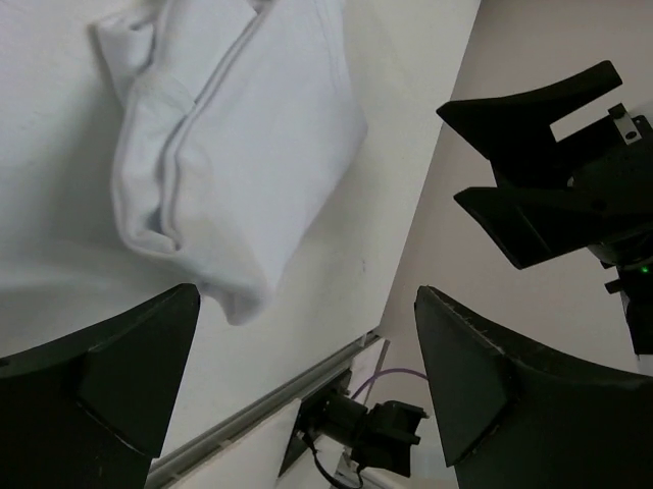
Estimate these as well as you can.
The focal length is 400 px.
Operator: For this image, determine the depth of the point at (x=458, y=473).
Robot: Approximately 10.2 cm
Operator: the camera and the point at (x=42, y=359) less than 20 cm apart? Yes or no?
Robot: Yes
Operator: Hey, which is nearer the camera, the clothing at (x=235, y=132) or the point at (x=156, y=134)?
Robot: The point at (x=156, y=134)
Operator: Could you check which is nearer to the camera, the point at (x=220, y=259) or the point at (x=267, y=132)?
Robot: The point at (x=220, y=259)
